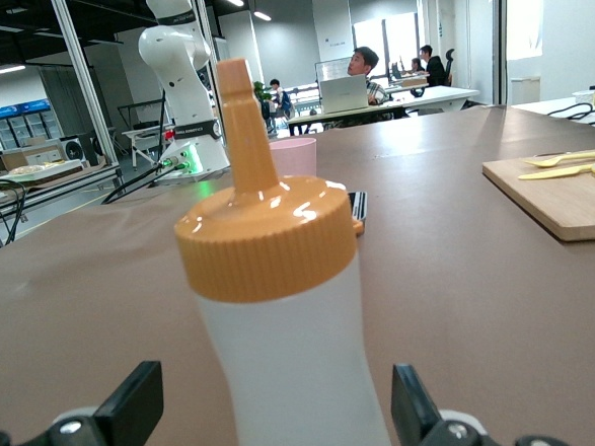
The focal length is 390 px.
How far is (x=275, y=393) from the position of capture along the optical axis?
112 mm

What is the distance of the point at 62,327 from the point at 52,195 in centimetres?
142.4

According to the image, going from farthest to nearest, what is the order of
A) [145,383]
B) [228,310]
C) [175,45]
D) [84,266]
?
[175,45] → [84,266] → [145,383] → [228,310]

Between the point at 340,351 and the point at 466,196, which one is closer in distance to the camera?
the point at 340,351

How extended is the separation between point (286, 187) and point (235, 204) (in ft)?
0.053

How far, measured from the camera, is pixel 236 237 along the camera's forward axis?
9.5cm

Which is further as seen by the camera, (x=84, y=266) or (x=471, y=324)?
(x=84, y=266)

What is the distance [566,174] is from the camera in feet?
1.751

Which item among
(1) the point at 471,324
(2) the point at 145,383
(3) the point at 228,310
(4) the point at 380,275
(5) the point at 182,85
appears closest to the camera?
(3) the point at 228,310

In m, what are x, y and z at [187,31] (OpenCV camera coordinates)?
(-0.293, -0.507, 1.047)

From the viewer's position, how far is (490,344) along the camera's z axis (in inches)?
10.61

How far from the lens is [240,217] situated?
3.96 inches

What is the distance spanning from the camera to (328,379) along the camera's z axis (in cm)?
11.1

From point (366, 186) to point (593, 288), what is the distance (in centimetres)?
45.8

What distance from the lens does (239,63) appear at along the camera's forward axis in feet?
0.343

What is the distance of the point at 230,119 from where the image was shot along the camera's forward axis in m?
0.109

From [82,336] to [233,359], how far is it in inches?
13.21

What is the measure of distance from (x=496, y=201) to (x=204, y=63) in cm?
90.8

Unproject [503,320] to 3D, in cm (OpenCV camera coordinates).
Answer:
(15.6, 7.4, 29.1)

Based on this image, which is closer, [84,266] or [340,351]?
[340,351]

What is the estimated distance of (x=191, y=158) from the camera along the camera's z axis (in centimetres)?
109.9

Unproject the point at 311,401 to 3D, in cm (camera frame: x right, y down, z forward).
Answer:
(0.4, 5.2, 11.2)

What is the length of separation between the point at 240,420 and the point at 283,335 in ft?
0.152
